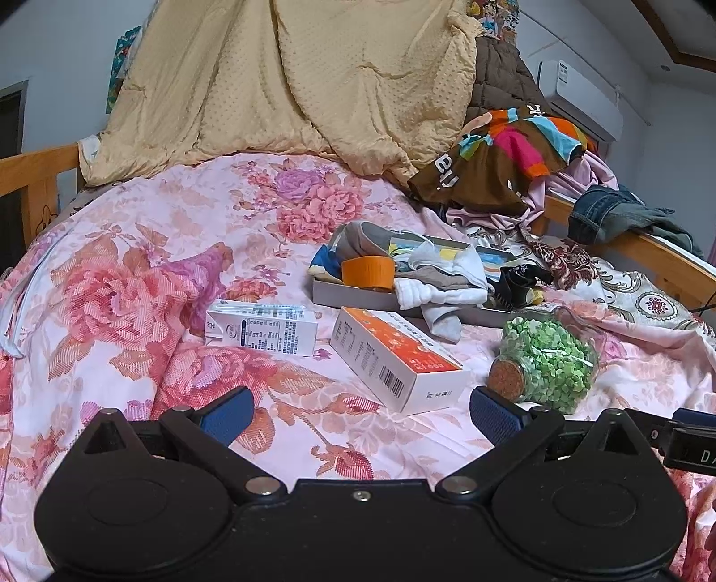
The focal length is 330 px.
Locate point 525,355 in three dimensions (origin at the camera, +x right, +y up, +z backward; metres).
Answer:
(0.178, -0.051, -0.334)

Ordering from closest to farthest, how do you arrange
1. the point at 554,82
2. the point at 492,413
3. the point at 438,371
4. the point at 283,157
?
the point at 492,413 → the point at 438,371 → the point at 283,157 → the point at 554,82

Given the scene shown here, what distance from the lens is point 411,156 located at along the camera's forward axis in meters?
0.901

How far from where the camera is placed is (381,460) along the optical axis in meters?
0.215

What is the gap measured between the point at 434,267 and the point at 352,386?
0.740 ft

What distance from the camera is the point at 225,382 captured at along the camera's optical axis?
0.247 metres

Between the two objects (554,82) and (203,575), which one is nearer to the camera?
(203,575)

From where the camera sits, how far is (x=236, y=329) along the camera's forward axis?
0.307 meters

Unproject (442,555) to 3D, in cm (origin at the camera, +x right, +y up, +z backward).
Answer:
(1.3, -3.9, -4.2)

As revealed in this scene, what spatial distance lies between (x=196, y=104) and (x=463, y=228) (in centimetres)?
84.7

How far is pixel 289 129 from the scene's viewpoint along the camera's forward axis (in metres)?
0.819

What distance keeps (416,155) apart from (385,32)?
61.4cm

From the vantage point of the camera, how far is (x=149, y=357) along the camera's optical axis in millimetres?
203

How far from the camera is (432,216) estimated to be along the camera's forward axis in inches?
32.23

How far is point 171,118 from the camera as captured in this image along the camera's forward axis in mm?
760

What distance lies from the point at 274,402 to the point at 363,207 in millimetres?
641

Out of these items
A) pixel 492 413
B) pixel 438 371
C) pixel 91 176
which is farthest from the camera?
pixel 91 176

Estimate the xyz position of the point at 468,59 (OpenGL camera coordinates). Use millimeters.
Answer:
(333, 779, -794)

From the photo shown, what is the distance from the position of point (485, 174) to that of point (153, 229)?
72.8 centimetres

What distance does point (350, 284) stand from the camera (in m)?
0.447

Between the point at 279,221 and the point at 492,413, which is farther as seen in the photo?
the point at 279,221

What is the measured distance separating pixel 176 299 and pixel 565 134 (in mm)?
946

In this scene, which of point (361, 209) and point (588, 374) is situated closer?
point (588, 374)
